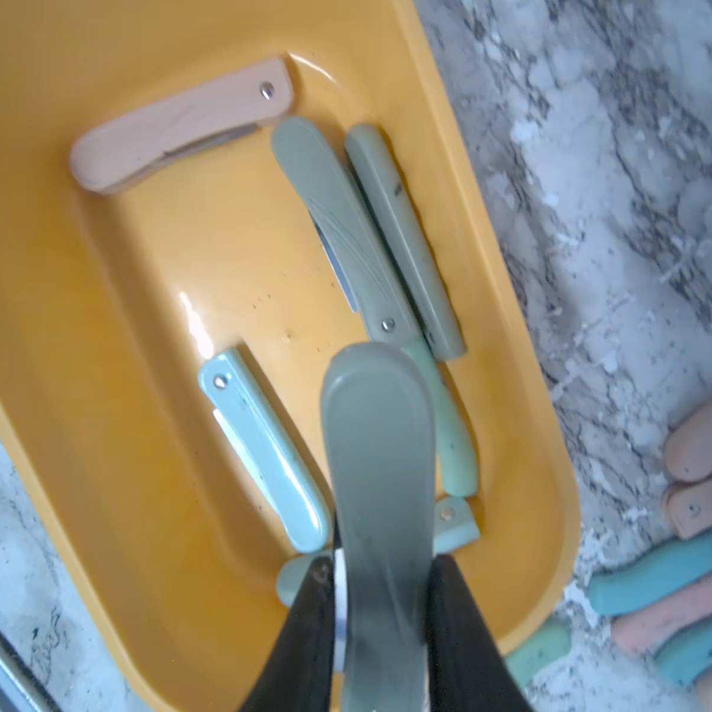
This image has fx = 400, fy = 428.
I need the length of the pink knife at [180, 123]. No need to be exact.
Roughly 10 centimetres
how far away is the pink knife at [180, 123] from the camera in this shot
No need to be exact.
Roughly 17 centimetres
